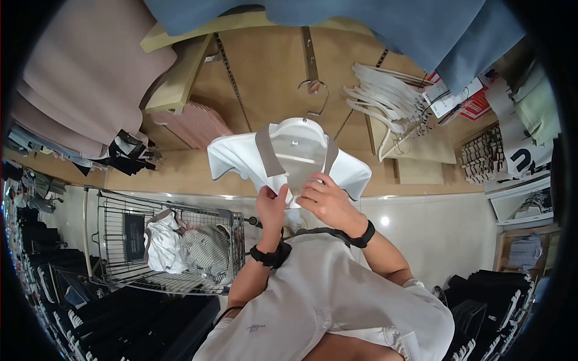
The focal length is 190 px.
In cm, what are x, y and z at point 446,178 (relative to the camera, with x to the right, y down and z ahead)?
(167.5, -1.8, 135.7)

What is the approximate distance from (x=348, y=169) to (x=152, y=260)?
1.057 metres

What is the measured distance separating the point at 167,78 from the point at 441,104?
22.08 inches

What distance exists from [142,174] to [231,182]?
3.254 feet

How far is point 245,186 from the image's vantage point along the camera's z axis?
146.7 centimetres

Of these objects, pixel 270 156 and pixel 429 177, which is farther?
pixel 429 177

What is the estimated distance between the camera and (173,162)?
1.387 metres

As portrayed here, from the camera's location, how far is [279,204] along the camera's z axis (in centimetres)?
42.6

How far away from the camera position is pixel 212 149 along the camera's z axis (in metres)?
0.455

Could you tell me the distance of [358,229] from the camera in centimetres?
36.0

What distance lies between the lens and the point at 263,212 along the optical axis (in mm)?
410

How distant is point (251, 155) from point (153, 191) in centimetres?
174.1

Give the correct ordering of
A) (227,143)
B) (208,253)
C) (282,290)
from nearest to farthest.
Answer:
(282,290) < (227,143) < (208,253)

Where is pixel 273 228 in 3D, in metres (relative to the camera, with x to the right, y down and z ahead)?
(-0.023, 0.106, 0.399)

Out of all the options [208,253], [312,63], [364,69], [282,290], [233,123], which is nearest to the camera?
[312,63]

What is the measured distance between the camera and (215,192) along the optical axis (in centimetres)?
145.4

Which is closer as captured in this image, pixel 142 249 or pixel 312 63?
pixel 312 63

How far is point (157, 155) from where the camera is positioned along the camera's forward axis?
1076 mm

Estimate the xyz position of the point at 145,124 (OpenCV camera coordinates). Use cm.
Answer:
(-101.6, -41.2, 101.8)

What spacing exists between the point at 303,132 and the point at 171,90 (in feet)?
1.052

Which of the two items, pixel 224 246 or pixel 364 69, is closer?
pixel 364 69

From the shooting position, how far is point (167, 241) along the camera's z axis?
795 mm

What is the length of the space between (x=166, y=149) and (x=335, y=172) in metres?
1.663
